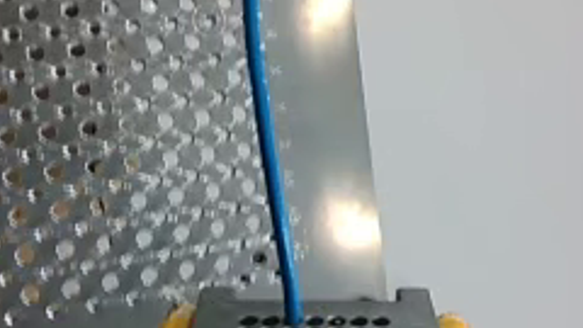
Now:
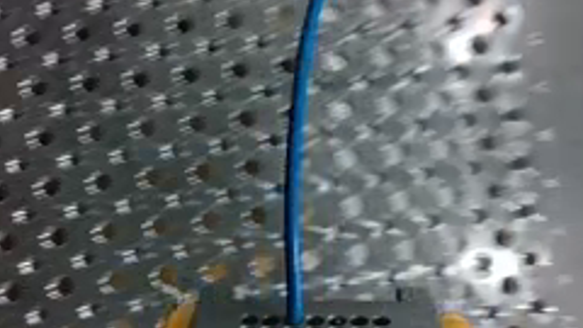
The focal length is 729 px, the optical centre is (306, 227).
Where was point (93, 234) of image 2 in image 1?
out of view
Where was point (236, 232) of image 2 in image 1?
[26, 107]
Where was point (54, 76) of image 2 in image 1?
out of view
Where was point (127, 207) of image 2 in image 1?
out of view
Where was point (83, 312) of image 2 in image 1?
out of view
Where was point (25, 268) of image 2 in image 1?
out of view
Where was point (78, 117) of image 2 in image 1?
out of view
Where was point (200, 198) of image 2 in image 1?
out of view
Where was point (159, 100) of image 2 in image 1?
out of view
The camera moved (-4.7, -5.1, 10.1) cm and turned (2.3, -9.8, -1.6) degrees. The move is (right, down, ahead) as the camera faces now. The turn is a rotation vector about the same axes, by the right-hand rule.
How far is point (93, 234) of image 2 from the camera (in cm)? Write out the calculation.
Same point in image 1: out of view, so can't triangulate
Estimated depth ≈ 29.1 cm
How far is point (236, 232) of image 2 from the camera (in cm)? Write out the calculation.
Same point in image 1: (26, 107)
Lens distortion: small
With the camera's turn undone = (26, 107) rotated by (-2.3, 9.8, 1.6) degrees = (165, 136)
Shift in y = 136 - 232 = -96 px
Pixels from centre = 136 - 227 = -91 px
Depth = (focal length · move down - pixels from centre · move ahead) / shift = (729 · (-5.1) - (-91) · 10.1) / (-96) = (-3717.9 - (-919.1)) / (-96) = -2798.8 / (-96) = 29.2 cm
